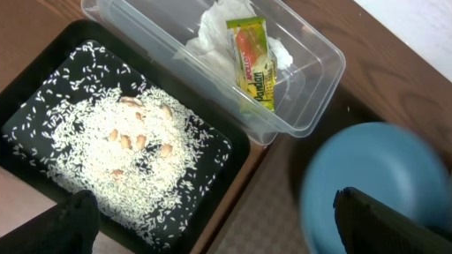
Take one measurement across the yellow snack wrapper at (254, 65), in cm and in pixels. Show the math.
Physical size ≈ 5.6 cm
Endpoints: (235, 69), (275, 61)
Apparent size = √((275 - 235)² + (69 - 61)²) = 41 px
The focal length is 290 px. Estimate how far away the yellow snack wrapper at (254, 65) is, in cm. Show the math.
Distance from the camera = focal length × physical size / apparent size = 290 × 5.6 / 41 = 39.6 cm
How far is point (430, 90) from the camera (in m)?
0.546
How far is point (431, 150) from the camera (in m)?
0.516
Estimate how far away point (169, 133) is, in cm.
38.4
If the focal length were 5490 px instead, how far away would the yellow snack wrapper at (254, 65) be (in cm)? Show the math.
Distance from the camera = focal length × physical size / apparent size = 5490 × 5.6 / 41 = 749.9 cm
